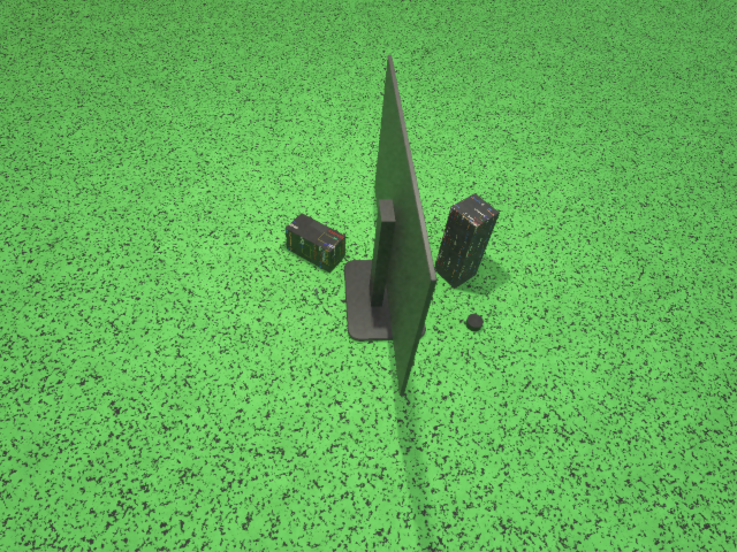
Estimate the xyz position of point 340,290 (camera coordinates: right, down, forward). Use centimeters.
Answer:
(-6.4, 3.3, 112.3)

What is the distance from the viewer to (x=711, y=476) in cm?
91.6

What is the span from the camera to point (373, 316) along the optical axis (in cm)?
107.3

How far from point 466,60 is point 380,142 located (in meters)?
0.939

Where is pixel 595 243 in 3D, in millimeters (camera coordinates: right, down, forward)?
(587, -85, 1270)

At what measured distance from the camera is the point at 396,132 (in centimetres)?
85.7

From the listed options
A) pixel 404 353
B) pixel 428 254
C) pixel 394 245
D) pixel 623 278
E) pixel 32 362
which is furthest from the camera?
pixel 623 278

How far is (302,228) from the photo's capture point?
44.51 inches

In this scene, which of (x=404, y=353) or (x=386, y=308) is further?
(x=386, y=308)

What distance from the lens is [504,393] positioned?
992 millimetres

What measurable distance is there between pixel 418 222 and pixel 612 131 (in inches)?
47.81

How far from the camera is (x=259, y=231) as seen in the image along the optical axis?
1218 mm

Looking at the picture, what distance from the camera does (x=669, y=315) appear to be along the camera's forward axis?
1.141 metres

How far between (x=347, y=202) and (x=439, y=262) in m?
0.315

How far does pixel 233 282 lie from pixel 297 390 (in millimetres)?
309

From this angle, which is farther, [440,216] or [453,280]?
[440,216]

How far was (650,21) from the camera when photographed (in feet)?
6.924
